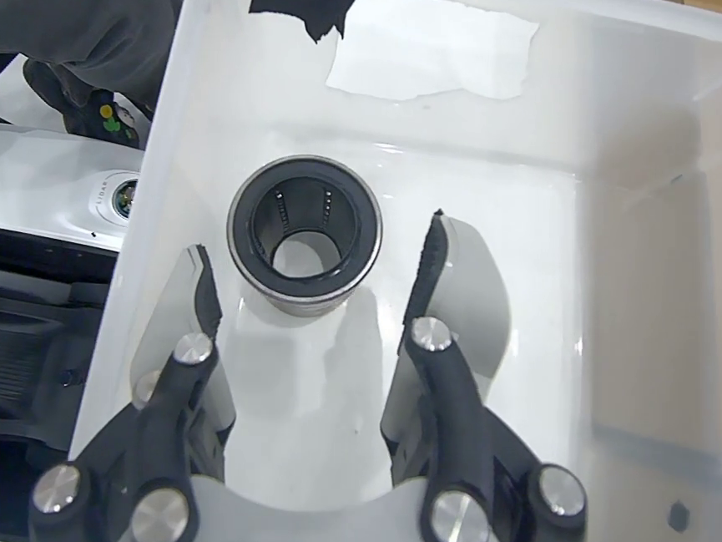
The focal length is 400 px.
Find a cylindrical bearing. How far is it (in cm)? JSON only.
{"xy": [310, 193], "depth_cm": 16.1}
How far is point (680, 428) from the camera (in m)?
0.13
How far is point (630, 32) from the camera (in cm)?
12.6
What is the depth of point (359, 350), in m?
0.19
